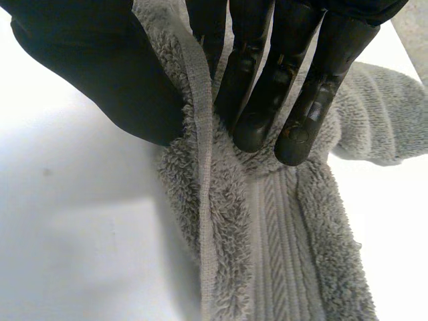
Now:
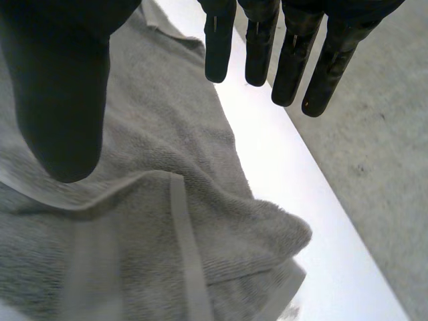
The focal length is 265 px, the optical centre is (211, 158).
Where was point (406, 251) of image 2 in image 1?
out of view
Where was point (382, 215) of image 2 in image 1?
out of view
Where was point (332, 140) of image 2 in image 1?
out of view
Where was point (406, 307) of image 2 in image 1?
out of view
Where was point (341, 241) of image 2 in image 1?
out of view
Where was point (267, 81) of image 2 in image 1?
[400, 39]
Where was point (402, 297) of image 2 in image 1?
out of view
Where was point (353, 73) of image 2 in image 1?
out of view
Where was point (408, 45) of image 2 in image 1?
out of view
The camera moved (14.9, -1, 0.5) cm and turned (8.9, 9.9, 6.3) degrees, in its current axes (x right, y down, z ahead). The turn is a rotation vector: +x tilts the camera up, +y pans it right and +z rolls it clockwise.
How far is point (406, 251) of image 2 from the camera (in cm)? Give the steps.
Match in image 1: out of view, so can't triangulate
Estimated depth ≈ 51.1 cm
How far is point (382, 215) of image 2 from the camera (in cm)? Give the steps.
Match in image 1: out of view, so can't triangulate
Estimated depth ≈ 53.8 cm
